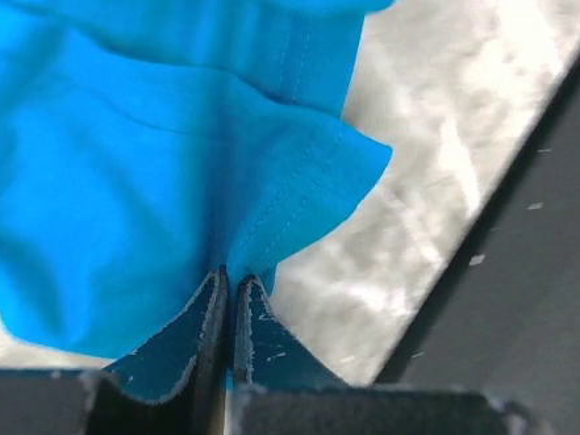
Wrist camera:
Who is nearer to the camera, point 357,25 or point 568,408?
point 357,25
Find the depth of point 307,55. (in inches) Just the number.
5.9
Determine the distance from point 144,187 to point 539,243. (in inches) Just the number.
5.2
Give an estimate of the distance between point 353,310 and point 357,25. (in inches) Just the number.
3.4
